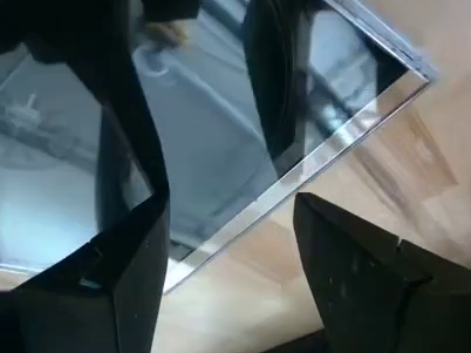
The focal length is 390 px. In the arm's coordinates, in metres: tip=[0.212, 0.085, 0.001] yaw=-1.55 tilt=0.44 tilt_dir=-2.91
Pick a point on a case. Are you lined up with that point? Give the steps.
Case: at (218, 92)
Going straight down, the gripper lands at: (230, 157)
Gap right in the image ≈ -0.004 m
Gap up in the image ≈ 0.026 m
Image right, in the arm's axes = (cos(yaw), sin(yaw)) = (cos(-1.55), sin(-1.55)) = (0.021, -1.000)
Image up, in the arm's axes = (-sin(yaw), cos(yaw)) = (1.000, 0.021)
Move = gap right * image right + gap up * image up = -0.004 * (0.021, -1.000) + 0.026 * (1.000, 0.021) = (0.026, 0.005) m
Target = tip + move = (0.212, 0.085) + (0.026, 0.005) = (0.238, 0.090) m
Length of the move = sqrt(0.026^2 + 0.005^2) = 0.026 m
Lined up (within 0.02 m)? 0.026 >= 0.02, so no
